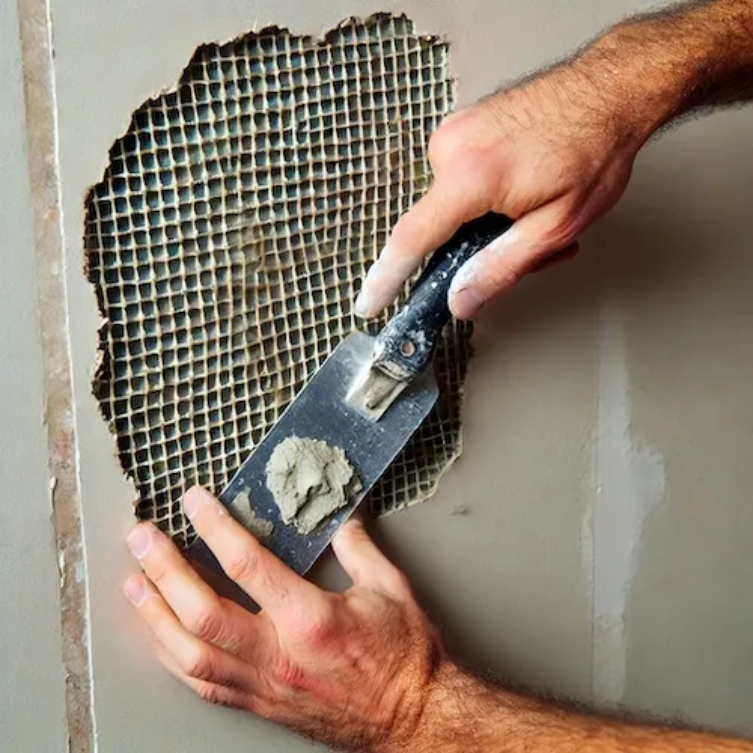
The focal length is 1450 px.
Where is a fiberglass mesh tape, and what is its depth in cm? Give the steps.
Location: (261, 250)
Endpoints: (157, 521), (351, 20)
Size in pixels = √((351 - 157)² + (521 - 20)²) = 537 px
Physical size ≈ 27.8 cm
Depth = focal length · physical size / size in pixels = 1450 · 27.8 / 537 = 75.1 cm
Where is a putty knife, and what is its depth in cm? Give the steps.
Location: (363, 401)
Endpoints: (201, 548), (496, 214)
Size in pixels = √((496 - 201)² + (548 - 214)²) = 446 px
Physical size ≈ 23.1 cm
Depth = focal length · physical size / size in pixels = 1450 · 23.1 / 446 = 75.1 cm
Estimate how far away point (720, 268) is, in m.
0.872
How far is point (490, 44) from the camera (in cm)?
79.7
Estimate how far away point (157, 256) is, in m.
0.730
